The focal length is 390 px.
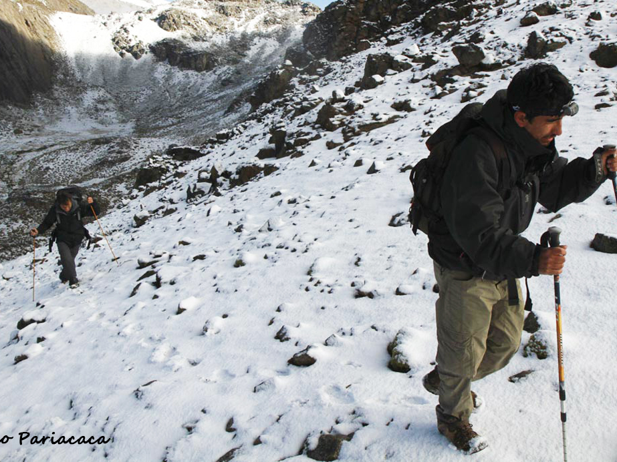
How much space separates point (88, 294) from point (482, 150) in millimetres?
7951

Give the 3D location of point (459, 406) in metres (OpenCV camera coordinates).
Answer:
(0.94, 1.09, 2.37)

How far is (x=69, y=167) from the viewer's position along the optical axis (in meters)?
32.9

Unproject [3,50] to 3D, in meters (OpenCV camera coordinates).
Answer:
(-43.32, -25.81, 59.34)

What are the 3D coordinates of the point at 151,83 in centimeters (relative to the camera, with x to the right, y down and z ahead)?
(-2701, -2560, 7026)

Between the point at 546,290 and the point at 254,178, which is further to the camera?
the point at 254,178

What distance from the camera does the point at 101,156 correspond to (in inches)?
1346

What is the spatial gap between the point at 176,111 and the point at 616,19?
52933mm

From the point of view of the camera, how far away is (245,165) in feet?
49.9

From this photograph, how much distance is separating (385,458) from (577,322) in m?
2.21

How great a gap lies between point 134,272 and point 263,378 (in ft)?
17.9

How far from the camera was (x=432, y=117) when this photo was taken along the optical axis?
1226cm

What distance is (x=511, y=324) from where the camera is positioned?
95.4 inches

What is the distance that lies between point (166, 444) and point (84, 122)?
62920 millimetres

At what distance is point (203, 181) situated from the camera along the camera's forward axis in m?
16.2

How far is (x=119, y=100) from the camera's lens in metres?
64.4

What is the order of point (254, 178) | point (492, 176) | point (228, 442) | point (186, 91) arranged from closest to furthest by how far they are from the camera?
point (492, 176) < point (228, 442) < point (254, 178) < point (186, 91)

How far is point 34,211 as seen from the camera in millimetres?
22043

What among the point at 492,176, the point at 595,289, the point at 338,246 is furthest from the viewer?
the point at 338,246

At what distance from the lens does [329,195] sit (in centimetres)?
898

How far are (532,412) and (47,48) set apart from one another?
3277 inches

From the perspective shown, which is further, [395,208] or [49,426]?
[395,208]

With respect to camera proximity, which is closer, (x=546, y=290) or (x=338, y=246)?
(x=546, y=290)
